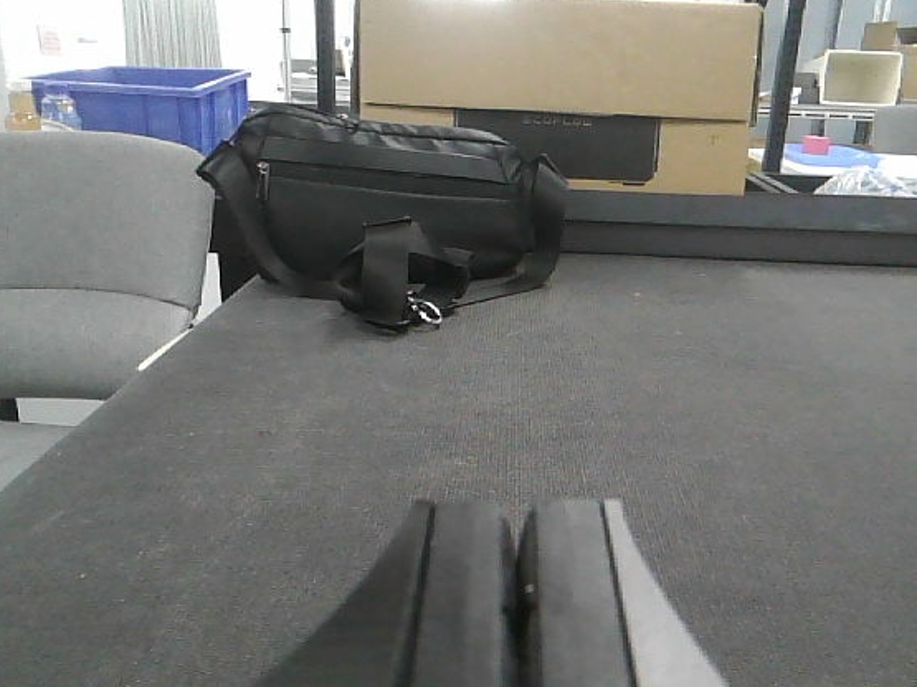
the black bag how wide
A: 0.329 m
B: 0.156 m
A

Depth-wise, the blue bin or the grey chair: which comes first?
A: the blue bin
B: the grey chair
B

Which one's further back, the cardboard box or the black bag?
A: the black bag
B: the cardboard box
B

